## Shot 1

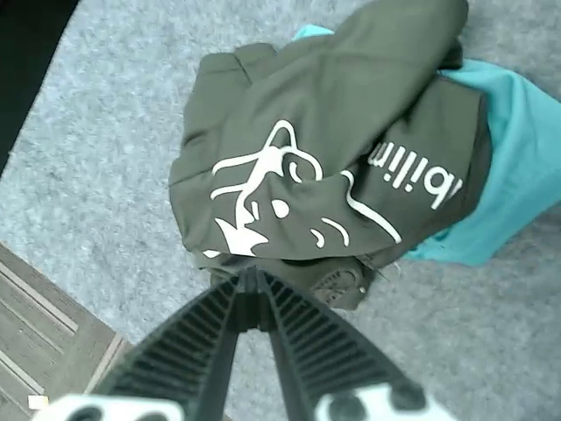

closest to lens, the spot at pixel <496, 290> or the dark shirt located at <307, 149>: dark shirt located at <307, 149>
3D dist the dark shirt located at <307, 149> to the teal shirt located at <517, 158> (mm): 112
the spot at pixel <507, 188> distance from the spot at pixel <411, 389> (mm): 178
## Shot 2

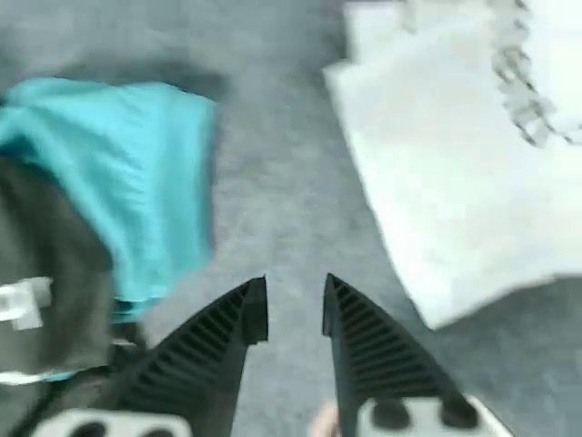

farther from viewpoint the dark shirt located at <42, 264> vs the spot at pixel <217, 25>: spot at pixel <217, 25>
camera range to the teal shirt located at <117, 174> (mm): 175
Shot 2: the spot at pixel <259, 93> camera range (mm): 198
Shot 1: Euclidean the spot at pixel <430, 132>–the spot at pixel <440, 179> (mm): 24
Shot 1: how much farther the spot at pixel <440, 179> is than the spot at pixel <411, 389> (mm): 111
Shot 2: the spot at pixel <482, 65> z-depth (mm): 189
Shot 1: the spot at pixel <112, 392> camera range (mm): 78
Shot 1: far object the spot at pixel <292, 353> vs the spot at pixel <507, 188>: spot at pixel <507, 188>
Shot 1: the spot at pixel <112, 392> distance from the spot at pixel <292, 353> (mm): 39
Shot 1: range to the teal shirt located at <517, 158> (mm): 211
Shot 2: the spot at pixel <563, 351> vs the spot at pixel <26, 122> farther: spot at pixel <563, 351>
